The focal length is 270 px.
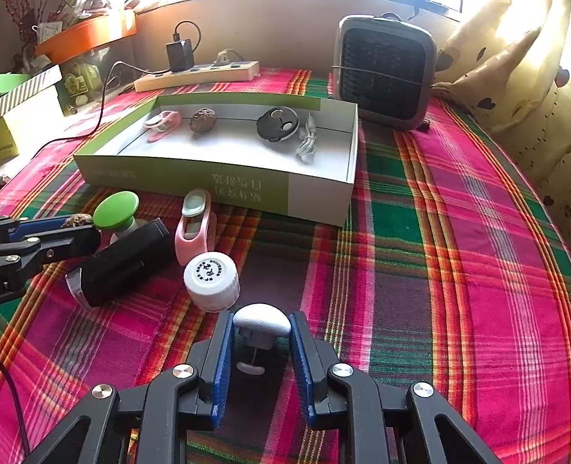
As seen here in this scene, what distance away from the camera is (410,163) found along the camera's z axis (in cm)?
24.0

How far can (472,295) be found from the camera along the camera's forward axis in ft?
0.460

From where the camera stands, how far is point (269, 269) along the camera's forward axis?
152 millimetres

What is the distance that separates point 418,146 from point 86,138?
441mm

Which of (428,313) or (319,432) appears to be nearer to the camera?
(319,432)

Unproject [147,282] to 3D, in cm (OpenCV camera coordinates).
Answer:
(-8.1, 2.9, 14.2)

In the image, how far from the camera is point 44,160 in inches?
10.83

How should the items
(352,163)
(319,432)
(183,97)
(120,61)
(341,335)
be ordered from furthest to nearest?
(120,61) > (183,97) > (352,163) > (341,335) > (319,432)

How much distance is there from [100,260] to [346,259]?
0.470 feet

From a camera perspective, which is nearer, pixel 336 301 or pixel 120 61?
pixel 336 301

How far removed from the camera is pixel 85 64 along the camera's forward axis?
414 mm

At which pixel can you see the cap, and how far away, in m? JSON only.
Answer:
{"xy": [211, 281], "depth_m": 0.124}

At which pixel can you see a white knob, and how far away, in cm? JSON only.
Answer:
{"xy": [261, 320], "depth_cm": 10.8}

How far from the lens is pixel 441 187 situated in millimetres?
217

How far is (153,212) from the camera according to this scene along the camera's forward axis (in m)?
0.184

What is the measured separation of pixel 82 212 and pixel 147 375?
16.3 centimetres

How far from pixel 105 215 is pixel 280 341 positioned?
4.99 inches

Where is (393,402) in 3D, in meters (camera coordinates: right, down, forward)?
(0.033, 0.049, 0.063)

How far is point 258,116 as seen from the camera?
0.279 metres
